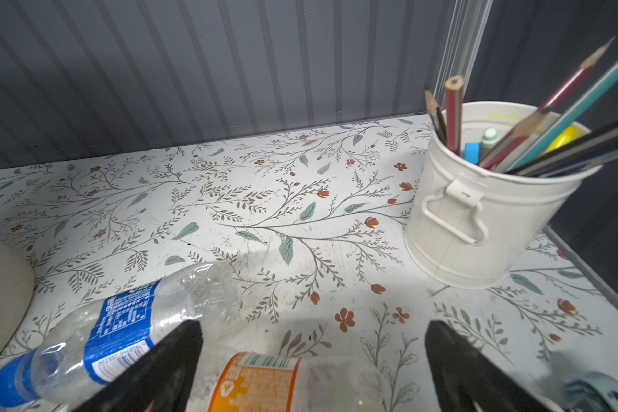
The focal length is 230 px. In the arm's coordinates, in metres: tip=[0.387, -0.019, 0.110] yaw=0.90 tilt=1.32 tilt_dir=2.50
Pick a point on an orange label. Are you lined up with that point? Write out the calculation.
Orange label: pixel (256, 381)
Where the gripper would land if lowered vertically: (318, 367)
Gap right in the picture ≈ -0.032 m
Gap up in the picture ≈ -0.005 m
Picture right, in the arm's axes = (cos(yaw), sin(yaw)) = (cos(0.90), sin(0.90)) = (0.622, 0.783)
Picture up, in the arm's axes = (-sin(yaw), cos(yaw)) = (-0.783, 0.622)
Move = gap right * picture right + gap up * picture up = -0.032 * (0.622, 0.783) + (-0.005) * (-0.783, 0.622) = (-0.016, -0.028) m
Goal = tip + move = (0.387, -0.019) + (-0.016, -0.028) = (0.371, -0.047) m
Distance to move = sqrt((-0.016)^2 + (-0.028)^2) = 0.032 m
Lined up (within 0.02 m)? 0.032 >= 0.02, so no
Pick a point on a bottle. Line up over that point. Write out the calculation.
Bottle: pixel (107, 333)
Where the gripper would land if lowered vertically: (318, 367)
Gap right in the picture ≈ -0.136 m
Gap up in the picture ≈ 0.022 m
Picture right, in the arm's axes = (cos(yaw), sin(yaw)) = (cos(0.90), sin(0.90)) = (0.622, 0.783)
Picture up, in the arm's axes = (-sin(yaw), cos(yaw)) = (-0.783, 0.622)
Move = gap right * picture right + gap up * picture up = -0.136 * (0.622, 0.783) + 0.022 * (-0.783, 0.622) = (-0.102, -0.093) m
Goal = tip + move = (0.387, -0.019) + (-0.102, -0.093) = (0.285, -0.112) m
Distance to move = sqrt((-0.102)^2 + (-0.093)^2) = 0.138 m
Lined up before moving (within 0.02 m)? 0.138 >= 0.02, so no
